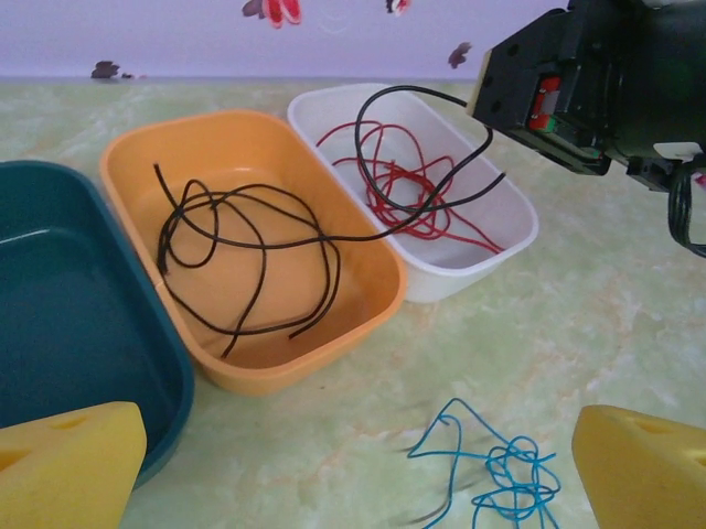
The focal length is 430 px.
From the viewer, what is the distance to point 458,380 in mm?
349

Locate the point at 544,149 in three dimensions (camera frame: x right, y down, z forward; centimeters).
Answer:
(8.5, -5.1, 19.1)

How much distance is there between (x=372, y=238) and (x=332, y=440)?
150 mm

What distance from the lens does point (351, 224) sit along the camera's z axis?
357 millimetres

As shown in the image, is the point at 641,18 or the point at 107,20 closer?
the point at 641,18

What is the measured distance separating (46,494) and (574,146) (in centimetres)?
19.5

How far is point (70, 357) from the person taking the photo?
291mm

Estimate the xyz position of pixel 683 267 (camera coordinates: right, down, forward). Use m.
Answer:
(0.384, 0.004, 0.499)

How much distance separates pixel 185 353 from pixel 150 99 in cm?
35.0

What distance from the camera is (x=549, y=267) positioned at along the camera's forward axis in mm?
451

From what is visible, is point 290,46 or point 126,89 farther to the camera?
point 290,46

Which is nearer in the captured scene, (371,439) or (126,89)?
(371,439)

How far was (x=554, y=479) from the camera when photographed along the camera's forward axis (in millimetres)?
316

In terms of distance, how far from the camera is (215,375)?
0.256 meters

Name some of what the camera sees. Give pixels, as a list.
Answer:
- thin blue cable (507, 476)

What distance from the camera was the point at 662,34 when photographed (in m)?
0.154

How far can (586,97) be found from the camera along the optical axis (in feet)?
0.542

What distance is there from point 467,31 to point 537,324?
1.500ft
